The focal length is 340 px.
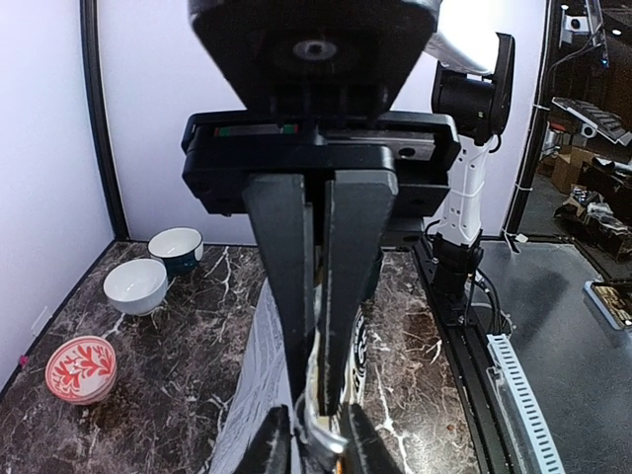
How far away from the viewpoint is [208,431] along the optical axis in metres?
0.374

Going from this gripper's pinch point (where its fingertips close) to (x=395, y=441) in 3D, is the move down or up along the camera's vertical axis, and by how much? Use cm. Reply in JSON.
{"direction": "down", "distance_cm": 20.3}

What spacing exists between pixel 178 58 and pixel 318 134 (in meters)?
0.667

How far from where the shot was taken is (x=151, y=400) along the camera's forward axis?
0.403 meters

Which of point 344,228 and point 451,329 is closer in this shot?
point 344,228

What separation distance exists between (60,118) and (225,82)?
0.363 meters

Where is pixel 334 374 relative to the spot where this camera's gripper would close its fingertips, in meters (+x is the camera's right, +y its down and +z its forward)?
(0.006, -0.013, 0.005)

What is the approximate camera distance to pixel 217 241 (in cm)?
82.7

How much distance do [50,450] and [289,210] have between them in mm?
490

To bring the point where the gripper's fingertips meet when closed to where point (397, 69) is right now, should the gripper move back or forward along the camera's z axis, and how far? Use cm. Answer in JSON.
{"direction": "back", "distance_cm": 2.9}

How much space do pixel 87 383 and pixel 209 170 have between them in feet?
1.547

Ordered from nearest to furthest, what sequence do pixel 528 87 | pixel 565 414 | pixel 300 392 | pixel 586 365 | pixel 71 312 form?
pixel 300 392 → pixel 565 414 → pixel 586 365 → pixel 71 312 → pixel 528 87

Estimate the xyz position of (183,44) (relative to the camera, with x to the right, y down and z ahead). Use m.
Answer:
(-0.259, -0.403, 0.594)

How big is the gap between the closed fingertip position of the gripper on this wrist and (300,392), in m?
0.010

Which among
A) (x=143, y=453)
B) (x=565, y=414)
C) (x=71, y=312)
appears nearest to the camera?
(x=143, y=453)

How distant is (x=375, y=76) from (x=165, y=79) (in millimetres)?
720

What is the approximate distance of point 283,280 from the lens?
4.00 inches

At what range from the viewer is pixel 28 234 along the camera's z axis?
48.0 centimetres

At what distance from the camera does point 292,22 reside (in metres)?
0.046

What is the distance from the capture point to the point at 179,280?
0.637 meters

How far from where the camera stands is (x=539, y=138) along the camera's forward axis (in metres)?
0.635

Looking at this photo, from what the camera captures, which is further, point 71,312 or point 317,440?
point 71,312

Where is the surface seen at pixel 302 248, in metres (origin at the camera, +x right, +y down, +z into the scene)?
(-0.002, 0.003, 0.102)

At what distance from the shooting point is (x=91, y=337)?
41.7cm

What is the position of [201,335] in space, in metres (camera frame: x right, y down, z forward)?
(-0.172, 0.157, 0.518)

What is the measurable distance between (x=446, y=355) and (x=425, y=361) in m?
0.044
